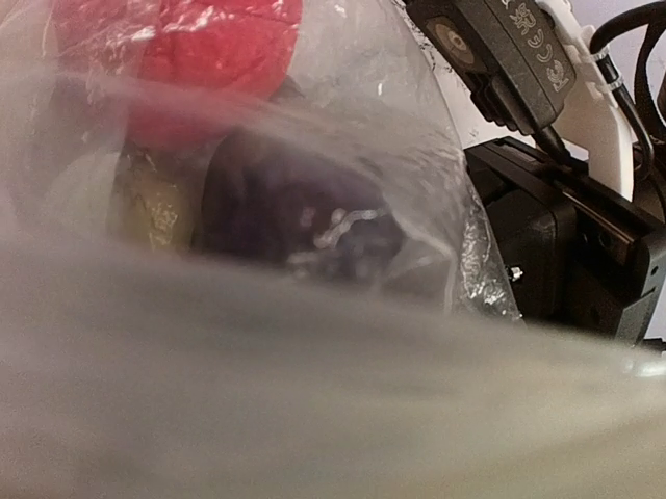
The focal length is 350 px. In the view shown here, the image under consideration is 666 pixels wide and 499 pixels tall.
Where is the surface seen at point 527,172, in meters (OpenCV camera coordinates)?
(0.071, -0.032, 0.117)

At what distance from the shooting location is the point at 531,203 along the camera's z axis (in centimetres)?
10.3

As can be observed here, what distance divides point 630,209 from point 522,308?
0.051 m

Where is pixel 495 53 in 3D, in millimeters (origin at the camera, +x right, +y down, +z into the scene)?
(39, -50, 71)

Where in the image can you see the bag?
(416, 135)

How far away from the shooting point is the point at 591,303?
0.095 meters

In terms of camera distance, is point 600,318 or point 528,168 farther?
point 528,168

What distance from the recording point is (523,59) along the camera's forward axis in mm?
71

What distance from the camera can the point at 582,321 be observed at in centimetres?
10.3

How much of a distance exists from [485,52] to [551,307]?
3.54 inches

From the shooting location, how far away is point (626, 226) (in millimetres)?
83

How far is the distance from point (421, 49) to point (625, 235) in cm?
16.7

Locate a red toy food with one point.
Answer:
[198, 47]

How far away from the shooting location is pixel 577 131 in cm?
9.5

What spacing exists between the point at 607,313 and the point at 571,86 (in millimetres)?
70

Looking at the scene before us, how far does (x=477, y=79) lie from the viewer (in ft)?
0.290

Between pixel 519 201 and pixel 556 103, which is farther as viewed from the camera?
pixel 519 201

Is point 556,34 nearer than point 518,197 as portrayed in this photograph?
Yes

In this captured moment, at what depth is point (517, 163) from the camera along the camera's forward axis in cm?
12.3
